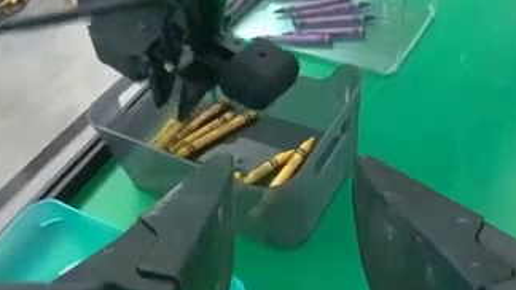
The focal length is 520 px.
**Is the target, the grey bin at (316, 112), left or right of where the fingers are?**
Right.

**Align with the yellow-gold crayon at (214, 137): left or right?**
Left.

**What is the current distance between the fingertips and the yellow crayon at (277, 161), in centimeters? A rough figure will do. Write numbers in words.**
Thirty-three centimetres.

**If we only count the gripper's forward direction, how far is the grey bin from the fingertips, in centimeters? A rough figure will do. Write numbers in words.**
Thirty-two centimetres.

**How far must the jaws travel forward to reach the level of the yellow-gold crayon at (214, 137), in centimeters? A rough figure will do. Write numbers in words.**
Thirty-three centimetres.

